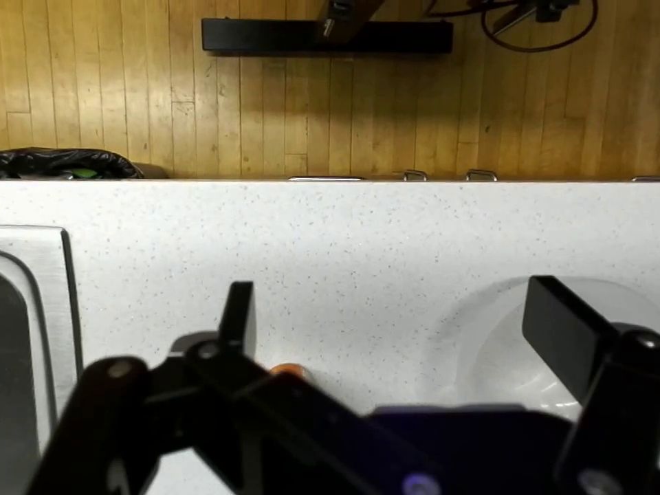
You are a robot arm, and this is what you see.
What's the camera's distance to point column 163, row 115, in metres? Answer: About 1.263 m.
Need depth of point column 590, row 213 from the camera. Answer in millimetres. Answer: Looks like 532 mm.
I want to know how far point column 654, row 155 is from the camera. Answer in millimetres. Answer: About 1440 mm.
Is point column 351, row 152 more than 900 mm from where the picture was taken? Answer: Yes.
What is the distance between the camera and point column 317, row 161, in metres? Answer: It's about 1.333 m away.
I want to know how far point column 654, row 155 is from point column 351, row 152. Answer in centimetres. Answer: Roughly 82.8 cm in a straight line.
